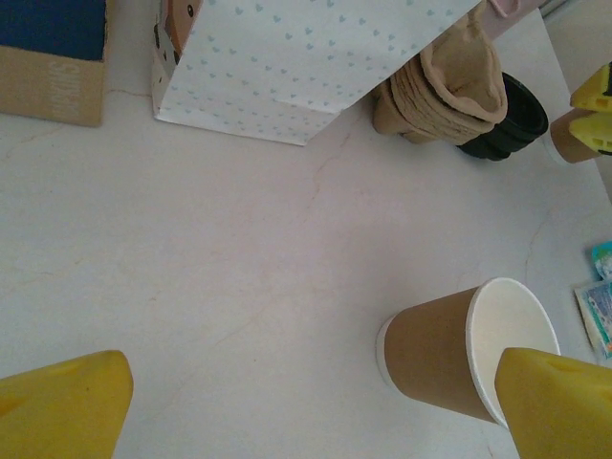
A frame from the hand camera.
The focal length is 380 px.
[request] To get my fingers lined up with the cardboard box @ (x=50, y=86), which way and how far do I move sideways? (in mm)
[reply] 126 to the left
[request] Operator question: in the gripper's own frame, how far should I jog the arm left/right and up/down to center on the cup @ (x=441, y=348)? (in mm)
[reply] 76 to the right, 85 down
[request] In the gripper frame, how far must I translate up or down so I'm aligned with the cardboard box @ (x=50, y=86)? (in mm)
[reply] 56 up
